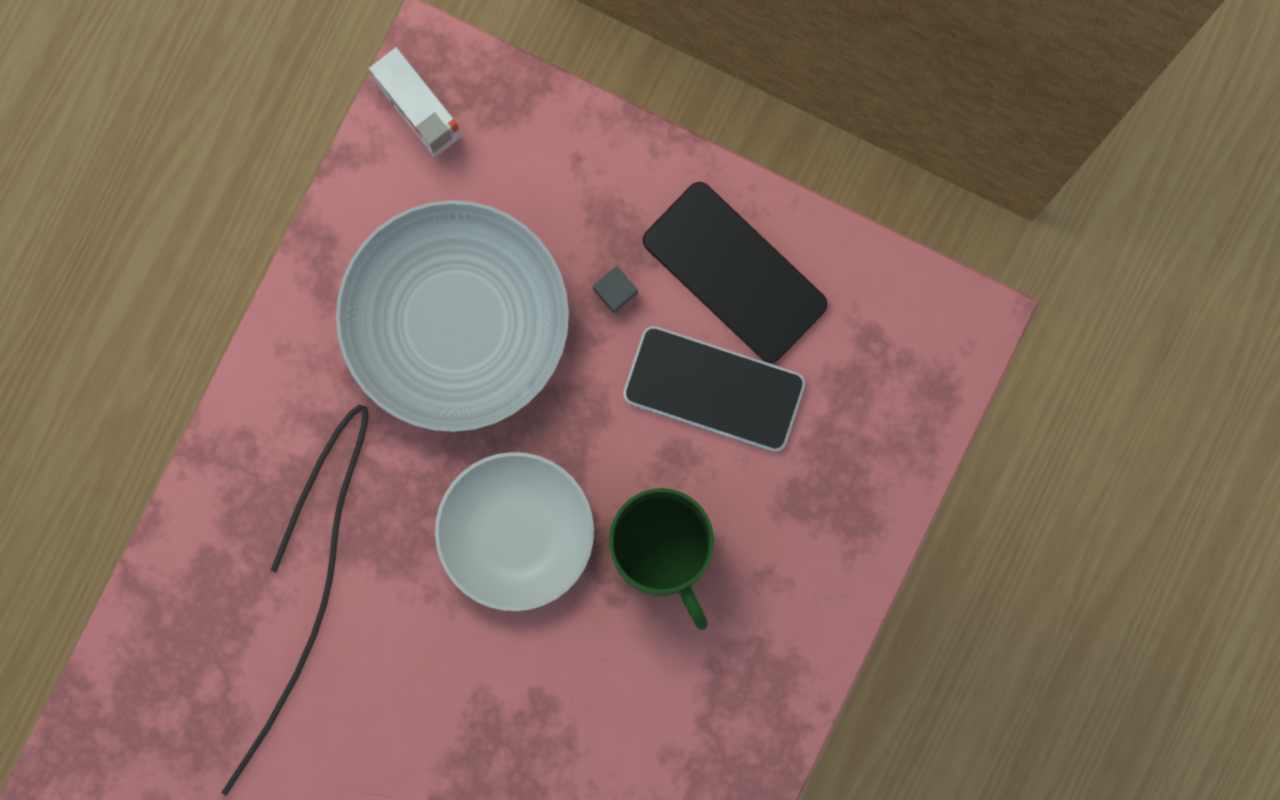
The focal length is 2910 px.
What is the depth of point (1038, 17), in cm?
249.6
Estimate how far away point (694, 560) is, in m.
2.41
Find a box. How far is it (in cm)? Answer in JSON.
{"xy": [415, 102], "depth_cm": 238.9}
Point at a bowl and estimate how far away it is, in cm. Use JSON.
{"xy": [514, 531], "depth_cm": 241.5}
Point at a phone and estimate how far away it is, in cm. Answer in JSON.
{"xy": [735, 272], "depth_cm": 243.1}
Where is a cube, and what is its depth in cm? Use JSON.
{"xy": [615, 289], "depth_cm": 241.1}
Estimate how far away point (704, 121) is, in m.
3.32
